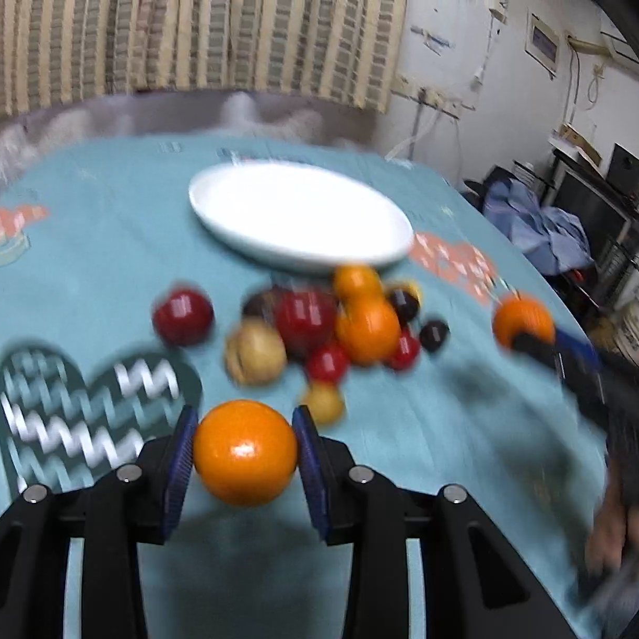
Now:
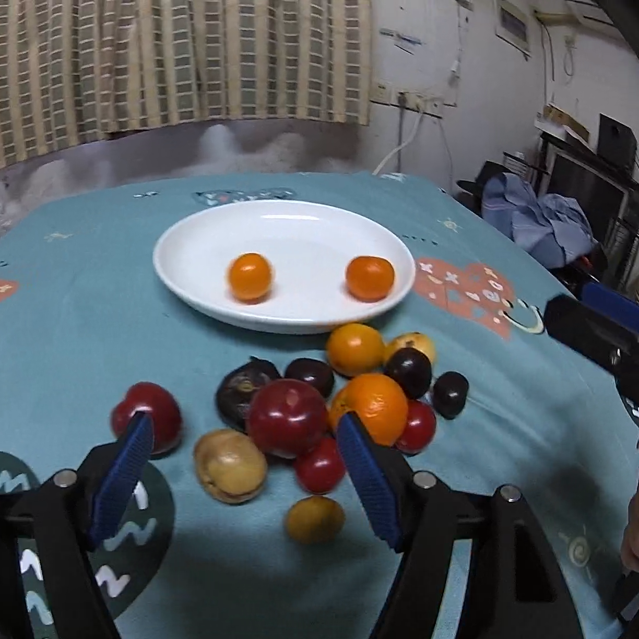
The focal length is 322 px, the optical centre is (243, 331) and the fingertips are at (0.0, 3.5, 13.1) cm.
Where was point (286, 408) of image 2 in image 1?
[306, 314]
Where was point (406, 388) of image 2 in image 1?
[400, 317]
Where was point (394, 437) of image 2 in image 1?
[387, 354]
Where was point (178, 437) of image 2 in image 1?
[210, 332]
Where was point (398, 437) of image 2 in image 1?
[390, 355]
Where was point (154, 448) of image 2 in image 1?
[188, 339]
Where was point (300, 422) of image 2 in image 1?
[316, 326]
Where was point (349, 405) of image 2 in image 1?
[353, 324]
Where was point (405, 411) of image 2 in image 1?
[397, 335]
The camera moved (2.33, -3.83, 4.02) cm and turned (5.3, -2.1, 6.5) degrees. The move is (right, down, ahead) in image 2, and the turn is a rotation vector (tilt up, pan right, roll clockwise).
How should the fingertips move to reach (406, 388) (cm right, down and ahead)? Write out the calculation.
In image 1: (400, 317)
Lens distortion: too large to triangulate
Depth ≈ 16.8 cm
Right of the camera ≈ 9.5 cm
Down from the camera ≈ 3.3 cm
Offset = (right, down, depth) − fingertips = (9.5, 3.3, 16.8) − (0.0, 3.5, 13.1) = (9.5, -0.2, 3.7) cm
Between the fingers? no
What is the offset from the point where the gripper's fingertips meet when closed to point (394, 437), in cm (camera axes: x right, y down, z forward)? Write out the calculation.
In image 1: (387, 354)
Lens distortion: too large to triangulate
Depth ≈ 15.0 cm
Right of the camera ≈ 8.0 cm
Down from the camera ≈ 5.6 cm
Offset = (right, down, depth) − fingertips = (8.0, 5.6, 15.0) − (0.0, 3.5, 13.1) = (8.0, 2.1, 1.9) cm
Between the fingers? no
